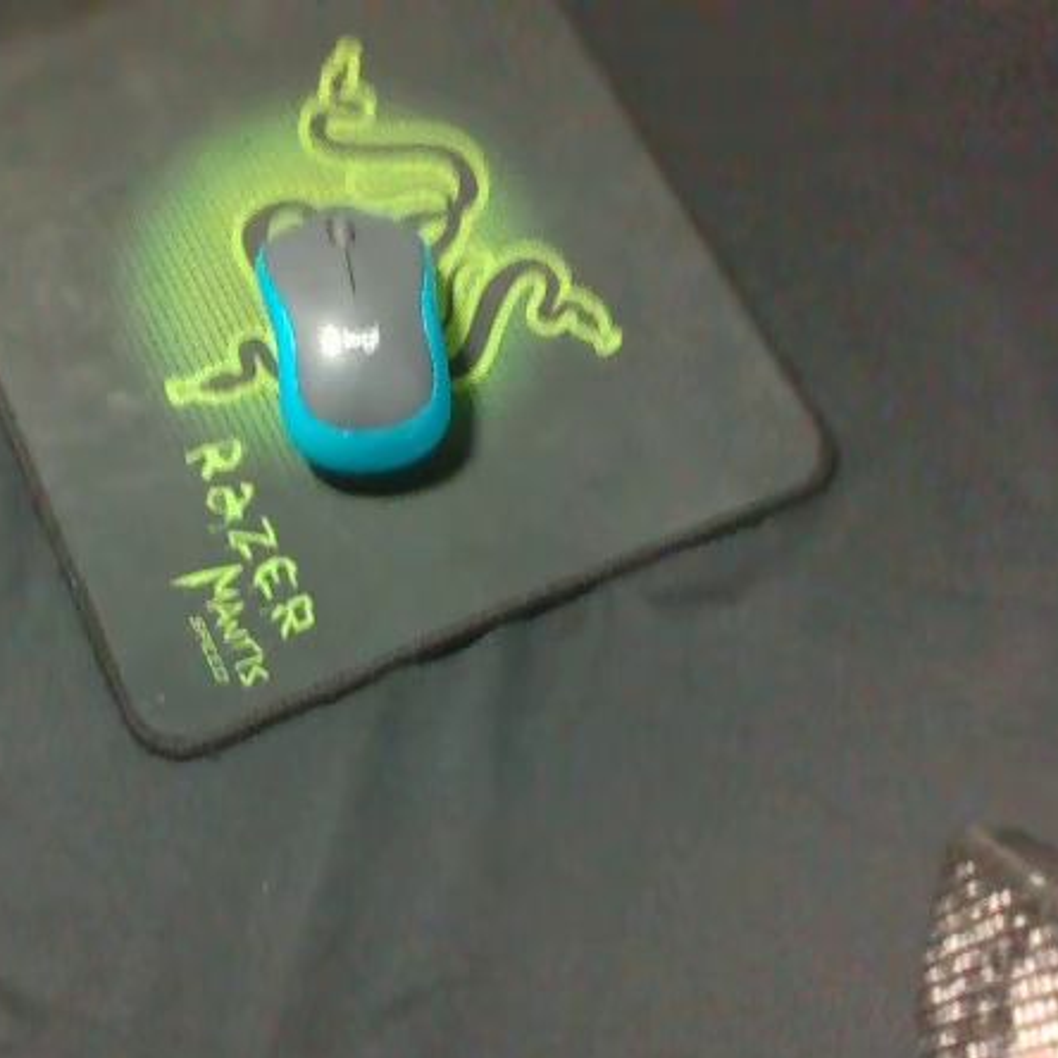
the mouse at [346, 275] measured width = 54 mm
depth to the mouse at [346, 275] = 462 mm
